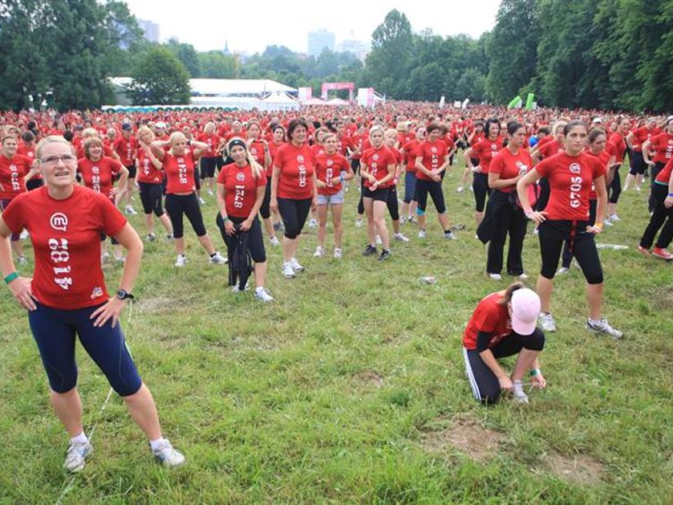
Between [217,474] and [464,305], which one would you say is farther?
[464,305]

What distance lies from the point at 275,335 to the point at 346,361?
1111 millimetres

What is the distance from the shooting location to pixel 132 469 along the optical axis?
3.70 metres

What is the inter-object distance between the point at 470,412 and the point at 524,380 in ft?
2.50

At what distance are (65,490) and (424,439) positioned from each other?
257 cm

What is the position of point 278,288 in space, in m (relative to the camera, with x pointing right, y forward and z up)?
(-0.84, 7.64, -0.52)

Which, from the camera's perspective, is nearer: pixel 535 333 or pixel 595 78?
pixel 535 333

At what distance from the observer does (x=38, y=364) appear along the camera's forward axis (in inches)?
210

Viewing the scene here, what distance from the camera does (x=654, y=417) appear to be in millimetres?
4251

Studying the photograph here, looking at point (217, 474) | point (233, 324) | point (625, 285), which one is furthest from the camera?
point (625, 285)

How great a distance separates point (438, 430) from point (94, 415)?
112 inches

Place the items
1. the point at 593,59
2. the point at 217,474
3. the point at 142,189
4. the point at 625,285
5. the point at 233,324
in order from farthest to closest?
the point at 593,59 > the point at 142,189 > the point at 625,285 > the point at 233,324 > the point at 217,474

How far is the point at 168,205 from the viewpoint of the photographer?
835 cm

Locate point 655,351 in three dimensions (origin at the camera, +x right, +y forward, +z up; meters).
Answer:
(3.28, 5.54, -1.02)

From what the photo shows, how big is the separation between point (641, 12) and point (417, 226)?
34945mm

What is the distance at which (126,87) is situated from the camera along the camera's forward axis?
6979cm

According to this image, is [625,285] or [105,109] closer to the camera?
[625,285]

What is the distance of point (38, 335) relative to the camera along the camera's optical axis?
336cm

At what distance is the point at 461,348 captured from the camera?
551cm

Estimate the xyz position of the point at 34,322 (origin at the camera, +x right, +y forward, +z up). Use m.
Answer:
(-1.96, 3.36, -0.45)

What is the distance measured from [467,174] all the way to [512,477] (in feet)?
43.3

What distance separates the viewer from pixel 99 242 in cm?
343

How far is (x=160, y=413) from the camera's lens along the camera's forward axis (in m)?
4.41
